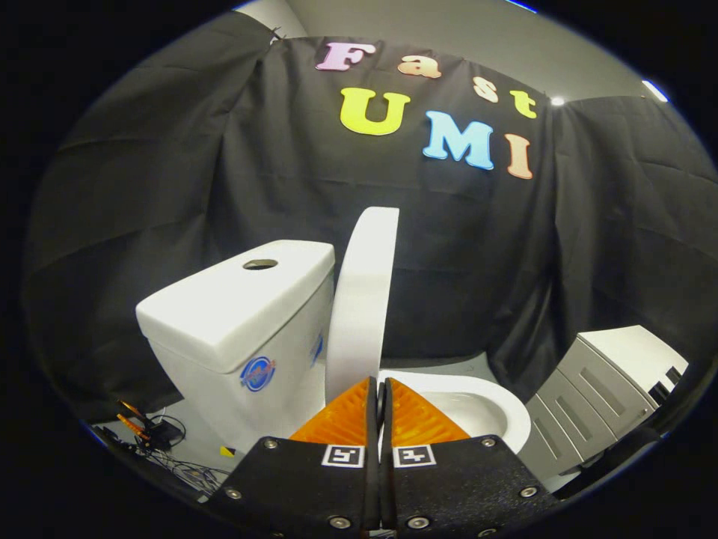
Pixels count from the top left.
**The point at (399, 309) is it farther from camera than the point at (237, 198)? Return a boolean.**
true

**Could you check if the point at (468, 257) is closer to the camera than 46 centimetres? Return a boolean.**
false

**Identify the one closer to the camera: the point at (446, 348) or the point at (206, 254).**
Closer: the point at (206, 254)

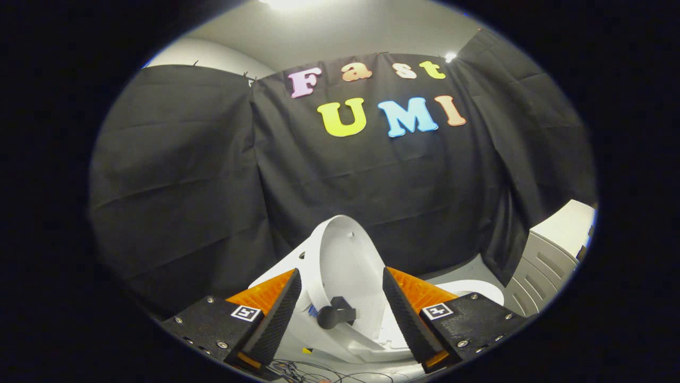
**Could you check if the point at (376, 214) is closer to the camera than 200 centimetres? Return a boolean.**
true

